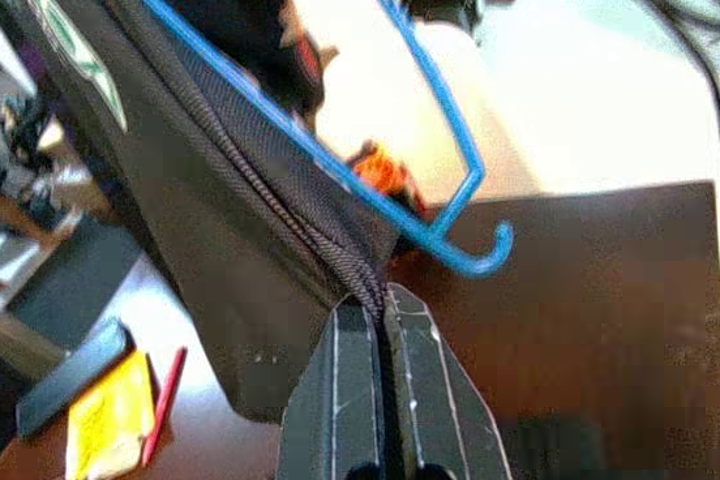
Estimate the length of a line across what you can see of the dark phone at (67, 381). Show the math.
Real size ≈ 19.0 cm
Opposite edges: (17, 427), (125, 329)
Size in pixels = √((125 - 17)² + (427 - 329)²) = 146 px
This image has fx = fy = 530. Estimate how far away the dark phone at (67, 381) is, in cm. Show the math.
Distance = focal length · real size / size in pixels = 530 · 19.0 / 146 = 69.0 cm
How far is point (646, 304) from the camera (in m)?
0.39
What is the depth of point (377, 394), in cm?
6.9
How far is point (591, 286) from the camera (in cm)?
42.2
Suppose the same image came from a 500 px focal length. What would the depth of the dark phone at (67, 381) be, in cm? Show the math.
Distance = focal length · real size / size in pixels = 500 · 19.0 / 146 = 65.1 cm
